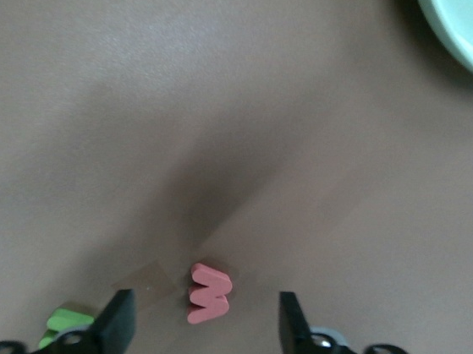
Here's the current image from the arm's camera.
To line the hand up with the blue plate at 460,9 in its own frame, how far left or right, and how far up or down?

Right: 13.5 cm, up: 15.2 cm.

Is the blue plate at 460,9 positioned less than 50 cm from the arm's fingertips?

Yes.

